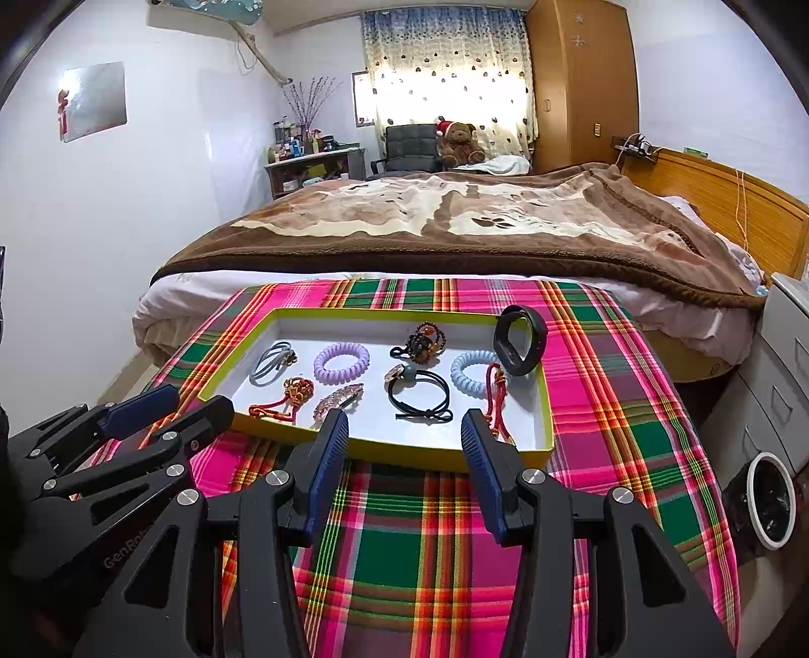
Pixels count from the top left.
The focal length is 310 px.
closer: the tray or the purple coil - the purple coil
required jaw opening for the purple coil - 0.05 m
